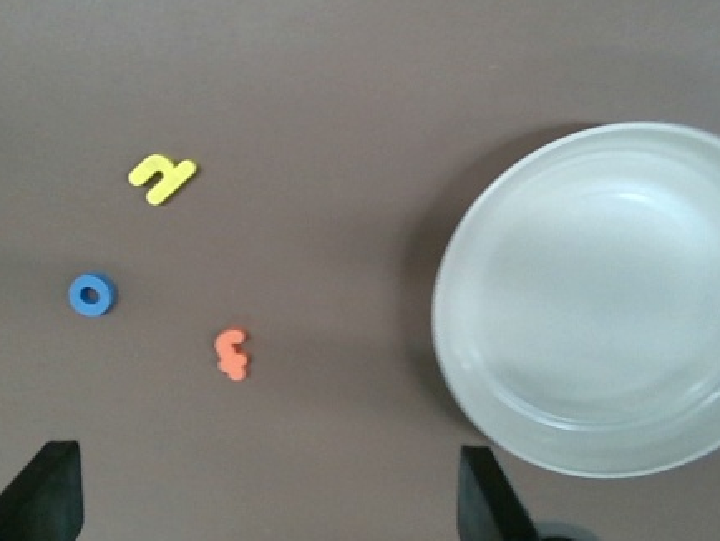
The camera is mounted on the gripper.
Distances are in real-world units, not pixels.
distance from the spot at (141, 428) to the spot at (224, 256) is roughly 0.125 metres
The plate near (621, 299) has a depth from the camera of 0.370 metres.
Taking depth into account, the spot at (710, 447) and the plate near (621, 299) are 0.096 metres apart.
The spot at (710, 447) appears at a camera distance of 0.375 metres.
The photo places the spot at (113, 485) at a depth of 0.409 metres.
